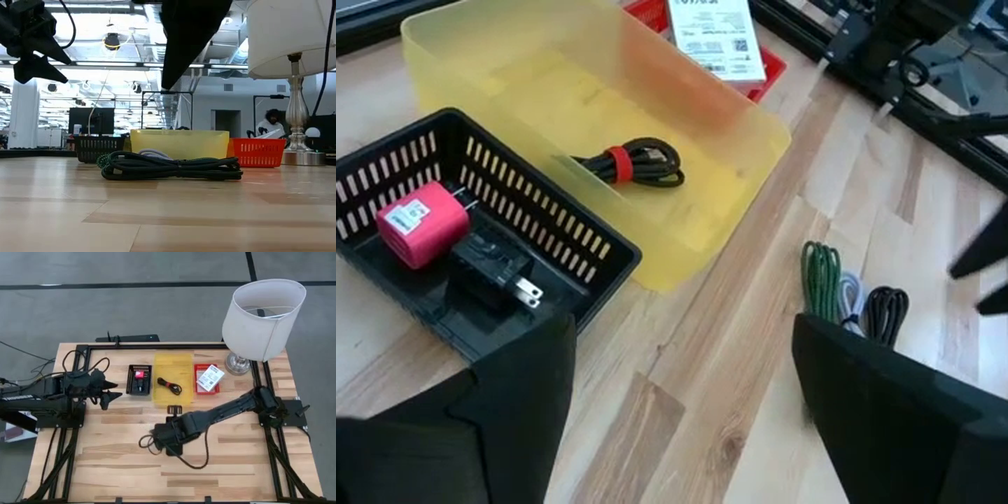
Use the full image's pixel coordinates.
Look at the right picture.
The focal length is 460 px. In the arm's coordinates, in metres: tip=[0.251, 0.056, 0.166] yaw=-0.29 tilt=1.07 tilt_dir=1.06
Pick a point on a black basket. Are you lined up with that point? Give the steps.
Black basket: at (363, 182)
Spot straight below the gripper: (540, 486)
Gap right in the image ≈ -0.130 m
Gap up in the image ≈ 0.134 m
Image right, in the arm's axes = (cos(yaw), sin(yaw)) = (cos(-0.29), sin(-0.29)) = (0.958, -0.286)
Image up, in the arm's axes = (-sin(yaw), cos(yaw)) = (0.286, 0.958)
Move = gap right × image right + gap up × image up = -0.130 × (0.958, -0.286) + 0.134 × (0.286, 0.958) = (-0.086, 0.166) m
New position = tip + move = (0.251, 0.056) + (-0.086, 0.166) = (0.165, 0.222) m
Distance to move = √((-0.086)² + 0.166²) = 0.187 m
Lined up (within 0.02 m)? 0.187 ≥ 0.02, so no
